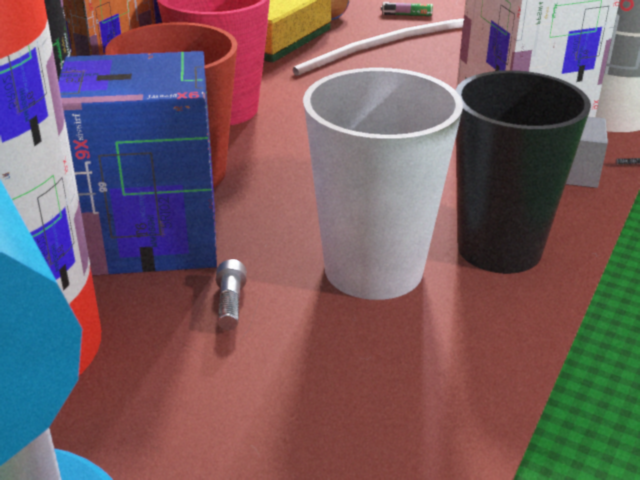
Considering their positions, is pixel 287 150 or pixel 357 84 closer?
pixel 357 84

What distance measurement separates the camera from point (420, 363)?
40.8 centimetres

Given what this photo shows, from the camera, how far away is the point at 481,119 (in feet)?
1.358

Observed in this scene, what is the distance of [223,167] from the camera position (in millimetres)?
535

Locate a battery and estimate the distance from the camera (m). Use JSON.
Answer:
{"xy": [407, 9], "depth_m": 0.767}

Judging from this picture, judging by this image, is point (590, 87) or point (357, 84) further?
point (590, 87)

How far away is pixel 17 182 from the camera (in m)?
0.332

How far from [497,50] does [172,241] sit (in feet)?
0.802

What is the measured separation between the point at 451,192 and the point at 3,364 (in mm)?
365

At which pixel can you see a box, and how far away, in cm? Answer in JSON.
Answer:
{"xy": [141, 160], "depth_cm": 42.5}

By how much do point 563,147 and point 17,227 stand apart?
280 mm

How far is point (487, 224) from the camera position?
44.8 centimetres

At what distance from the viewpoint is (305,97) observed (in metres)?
0.414

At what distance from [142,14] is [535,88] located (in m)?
0.270

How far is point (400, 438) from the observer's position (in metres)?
0.370

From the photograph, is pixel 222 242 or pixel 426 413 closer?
pixel 426 413

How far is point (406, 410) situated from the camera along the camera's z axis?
0.383m

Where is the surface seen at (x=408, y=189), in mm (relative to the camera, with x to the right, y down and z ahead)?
(40, -23, 403)

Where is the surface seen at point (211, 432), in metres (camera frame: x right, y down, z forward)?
(-0.046, 0.081, 0.372)
